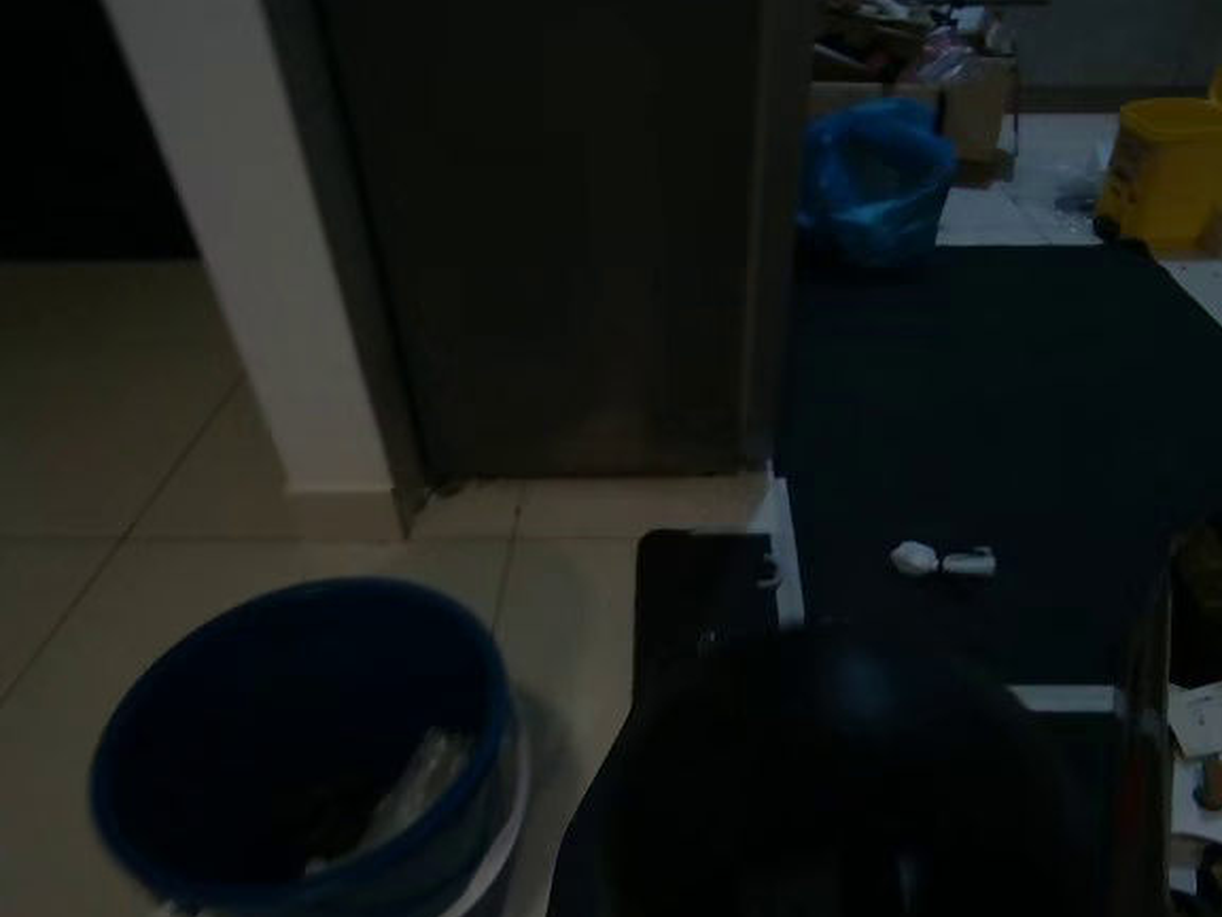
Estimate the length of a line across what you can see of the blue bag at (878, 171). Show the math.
True span ≈ 30.3 cm
Opposite edges: (870, 265), (885, 98)
Apparent span = √((885 − 870)² + (265 − 98)²) = 168 px
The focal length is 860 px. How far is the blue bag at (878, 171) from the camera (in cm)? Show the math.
Distance = focal length × true span ÷ apparent span = 860 × 30.3 ÷ 168 = 155.1 cm
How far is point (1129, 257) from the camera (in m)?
1.764
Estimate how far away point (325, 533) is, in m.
1.091
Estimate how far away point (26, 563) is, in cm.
106.9
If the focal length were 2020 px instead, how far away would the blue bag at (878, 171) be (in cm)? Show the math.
Distance = focal length × true span ÷ apparent span = 2020 × 30.3 ÷ 168 = 364.3 cm
